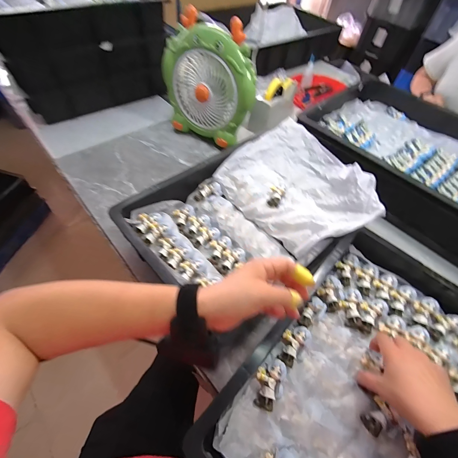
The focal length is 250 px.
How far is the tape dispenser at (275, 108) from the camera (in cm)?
79.0
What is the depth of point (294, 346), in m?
0.370
